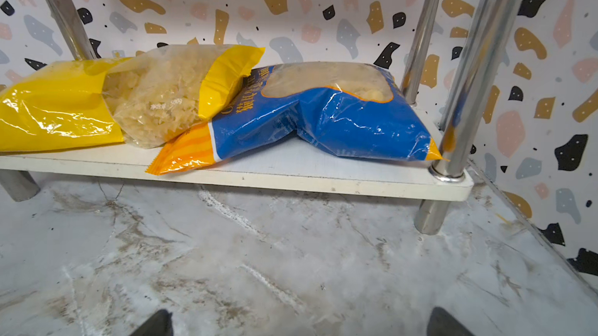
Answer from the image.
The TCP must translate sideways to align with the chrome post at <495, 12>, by 12.7cm right.
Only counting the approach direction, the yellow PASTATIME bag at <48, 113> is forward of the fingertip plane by 18.0cm.
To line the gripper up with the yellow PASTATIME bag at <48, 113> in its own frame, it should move 23.3cm left and 2.6cm up.
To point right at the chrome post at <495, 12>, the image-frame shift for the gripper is up.
